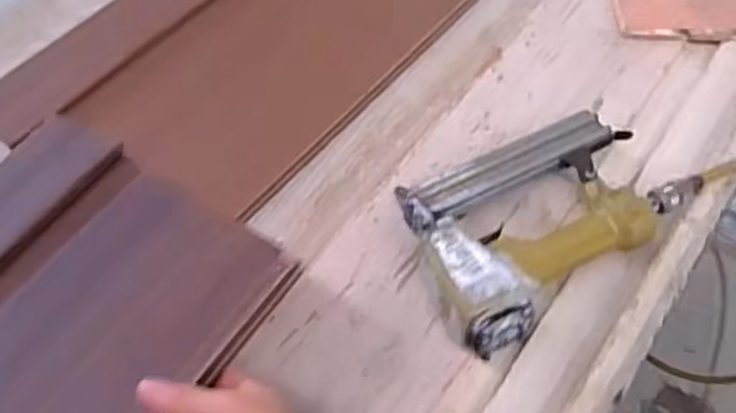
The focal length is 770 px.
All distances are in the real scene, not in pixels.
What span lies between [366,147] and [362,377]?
0.234 metres

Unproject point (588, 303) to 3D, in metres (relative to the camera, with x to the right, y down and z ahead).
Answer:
(0.192, 0.084, 0.672)

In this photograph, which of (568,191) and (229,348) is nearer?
(229,348)

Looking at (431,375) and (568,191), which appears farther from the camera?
(568,191)

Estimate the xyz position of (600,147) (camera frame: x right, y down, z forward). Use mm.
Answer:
(219, -55, 726)

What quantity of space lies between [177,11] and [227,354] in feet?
1.517

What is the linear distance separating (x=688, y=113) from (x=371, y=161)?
329 mm

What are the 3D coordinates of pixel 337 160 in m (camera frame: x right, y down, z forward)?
(-0.030, -0.045, 0.744)

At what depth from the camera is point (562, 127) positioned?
73.0 cm

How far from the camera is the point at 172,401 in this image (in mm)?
455

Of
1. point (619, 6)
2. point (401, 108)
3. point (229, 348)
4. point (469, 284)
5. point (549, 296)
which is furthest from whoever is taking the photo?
point (619, 6)

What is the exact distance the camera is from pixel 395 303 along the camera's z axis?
0.657 m

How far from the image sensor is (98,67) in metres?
0.799

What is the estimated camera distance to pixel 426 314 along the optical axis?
2.132 feet

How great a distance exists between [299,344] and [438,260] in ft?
0.439

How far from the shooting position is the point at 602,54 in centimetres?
82.0

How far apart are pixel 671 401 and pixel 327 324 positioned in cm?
109.2

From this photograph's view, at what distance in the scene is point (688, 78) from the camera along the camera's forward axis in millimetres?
806

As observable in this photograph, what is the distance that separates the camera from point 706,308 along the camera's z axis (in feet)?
4.869

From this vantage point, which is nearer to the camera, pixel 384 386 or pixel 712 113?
pixel 384 386

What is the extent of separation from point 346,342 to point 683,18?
1.736 ft

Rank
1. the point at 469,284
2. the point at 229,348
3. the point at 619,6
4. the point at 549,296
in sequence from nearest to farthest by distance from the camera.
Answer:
the point at 229,348 < the point at 469,284 < the point at 549,296 < the point at 619,6

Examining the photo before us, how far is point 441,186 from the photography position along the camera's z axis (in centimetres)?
69.0
